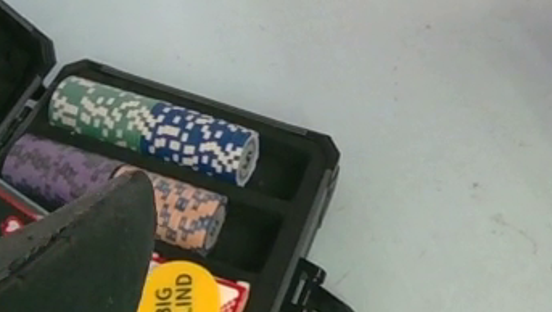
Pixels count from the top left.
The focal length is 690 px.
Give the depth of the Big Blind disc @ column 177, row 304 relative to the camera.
around 0.405 m

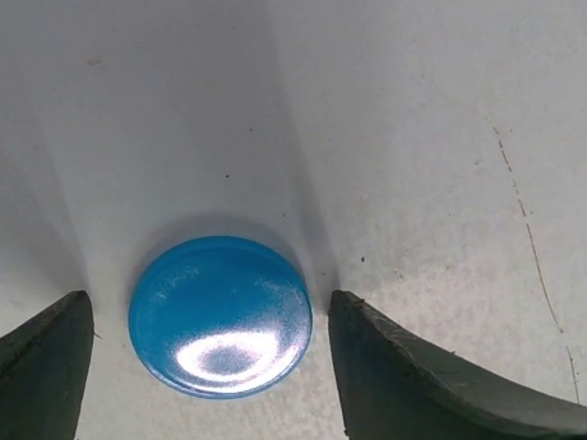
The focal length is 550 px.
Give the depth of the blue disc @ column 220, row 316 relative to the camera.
around 0.142 m

